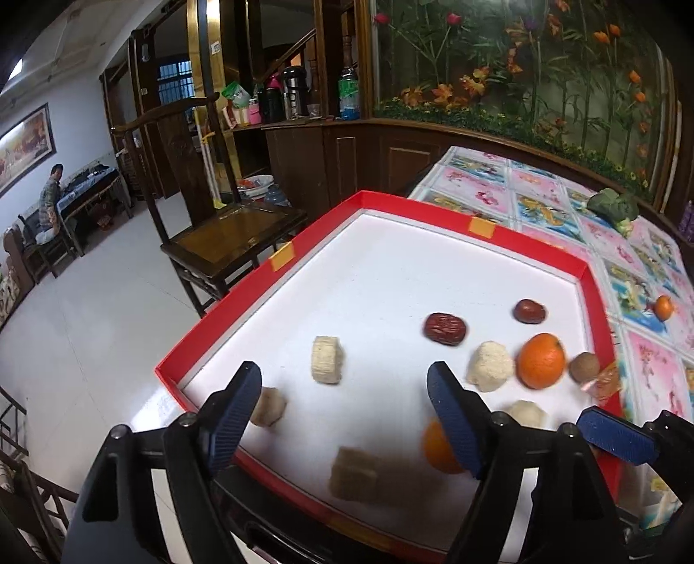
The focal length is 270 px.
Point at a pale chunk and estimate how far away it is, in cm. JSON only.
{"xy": [326, 355], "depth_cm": 13.5}
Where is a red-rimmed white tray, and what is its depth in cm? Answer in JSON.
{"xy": [362, 277], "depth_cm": 21.4}
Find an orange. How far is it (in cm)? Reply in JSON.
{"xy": [541, 361], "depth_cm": 11.7}
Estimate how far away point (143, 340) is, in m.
1.099
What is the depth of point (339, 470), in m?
0.106
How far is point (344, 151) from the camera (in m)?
1.341
